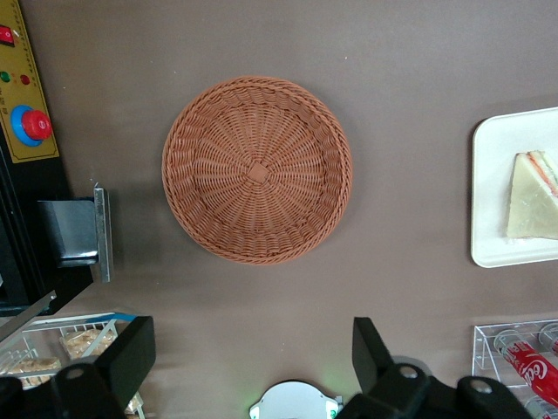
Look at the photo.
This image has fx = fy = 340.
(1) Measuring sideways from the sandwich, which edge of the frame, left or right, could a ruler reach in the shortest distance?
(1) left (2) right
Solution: (2) right
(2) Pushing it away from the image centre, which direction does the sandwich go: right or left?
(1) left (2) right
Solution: (2) right
